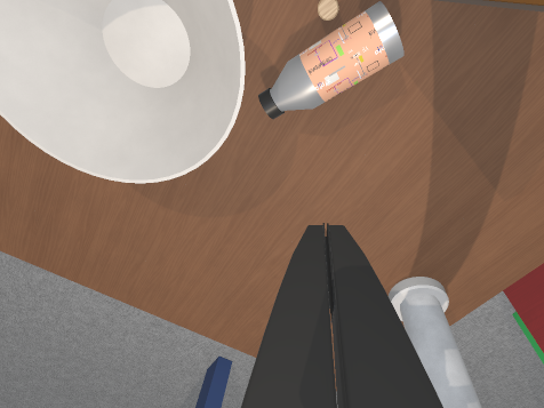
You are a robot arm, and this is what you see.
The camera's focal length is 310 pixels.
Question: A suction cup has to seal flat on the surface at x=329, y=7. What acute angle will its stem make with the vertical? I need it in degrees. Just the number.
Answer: 1

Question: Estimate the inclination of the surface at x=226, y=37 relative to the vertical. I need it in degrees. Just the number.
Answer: 39

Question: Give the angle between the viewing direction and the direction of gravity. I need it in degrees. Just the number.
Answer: 34

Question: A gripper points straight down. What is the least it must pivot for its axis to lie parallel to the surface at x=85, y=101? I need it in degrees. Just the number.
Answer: 41

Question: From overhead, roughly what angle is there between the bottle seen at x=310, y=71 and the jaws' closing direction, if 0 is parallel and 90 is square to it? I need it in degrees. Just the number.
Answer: 31

